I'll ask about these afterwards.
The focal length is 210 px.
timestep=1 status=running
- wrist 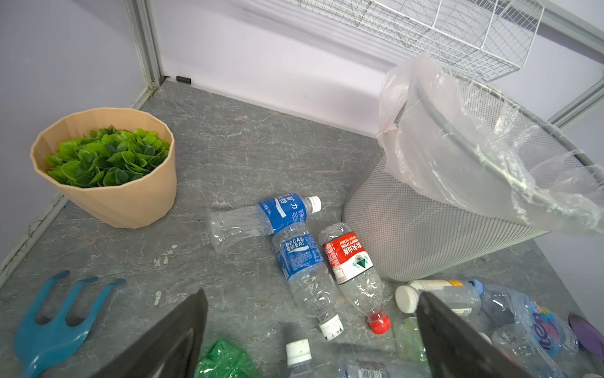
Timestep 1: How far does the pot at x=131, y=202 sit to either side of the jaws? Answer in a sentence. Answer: The sideways correction needed to align the end effector with the pot at x=131, y=202 is 21.9 centimeters left.
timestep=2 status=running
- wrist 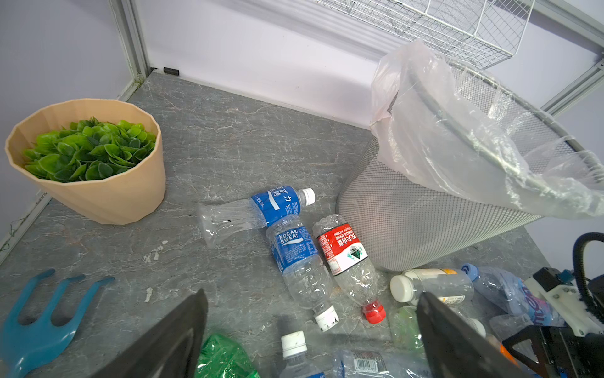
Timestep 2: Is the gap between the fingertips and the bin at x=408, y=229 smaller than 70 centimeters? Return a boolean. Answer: true
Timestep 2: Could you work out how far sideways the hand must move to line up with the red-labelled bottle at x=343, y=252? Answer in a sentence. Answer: To be in line with the red-labelled bottle at x=343, y=252, the fingertips should slide 6.5 centimeters right.
